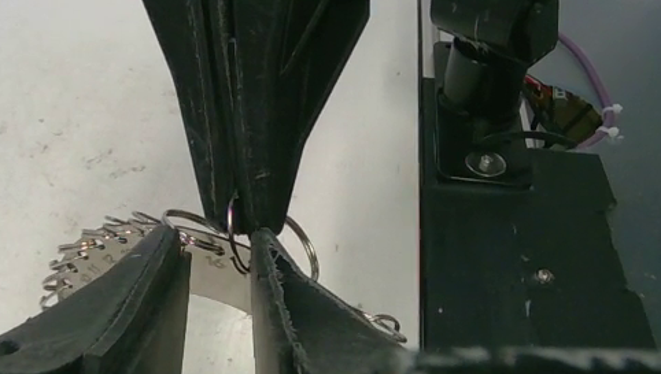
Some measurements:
Query: Between the spot at pixel column 372, row 199 and the spot at pixel column 369, row 234, how far is it? Report lengths in m.
Result: 0.04 m
Query: how far away is the spot at pixel column 351, row 154 from the camera in this shot
Report lengths in m.
Result: 0.50 m
Query: Along the viewing direction, how far away is the spot at pixel column 268, row 0? Report lengths in m.
Result: 0.13 m
Query: How far back from the lens is the spot at pixel column 369, row 234? Report lengths in m.
Result: 0.44 m
Query: Which is the far one, the spot at pixel column 372, row 199 or the spot at pixel column 215, row 339?
Result: The spot at pixel column 372, row 199
Query: Tell me the distance between the spot at pixel column 320, row 244 and the spot at pixel column 268, row 0. Report lengths in m.
Result: 0.31 m
Query: Which would the camera see as farther away: the spot at pixel column 320, row 244 or the spot at pixel column 239, row 360?
Result: The spot at pixel column 320, row 244
